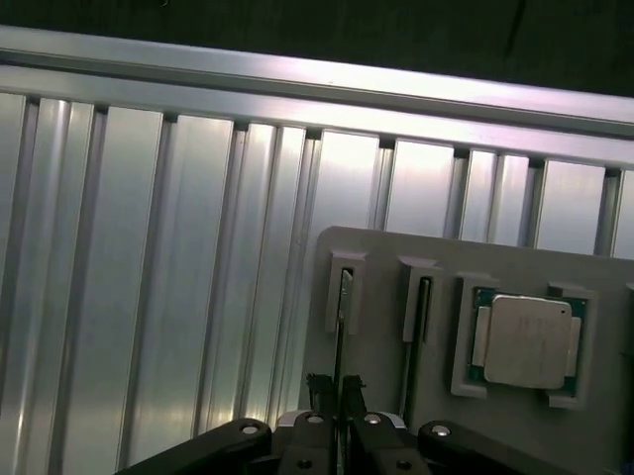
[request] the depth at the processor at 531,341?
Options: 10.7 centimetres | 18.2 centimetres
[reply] 18.2 centimetres
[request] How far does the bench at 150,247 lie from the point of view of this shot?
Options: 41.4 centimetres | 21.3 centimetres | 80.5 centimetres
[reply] 21.3 centimetres
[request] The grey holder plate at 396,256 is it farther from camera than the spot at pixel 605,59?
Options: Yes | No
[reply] No
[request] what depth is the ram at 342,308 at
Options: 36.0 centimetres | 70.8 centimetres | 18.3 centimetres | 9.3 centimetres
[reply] 18.3 centimetres
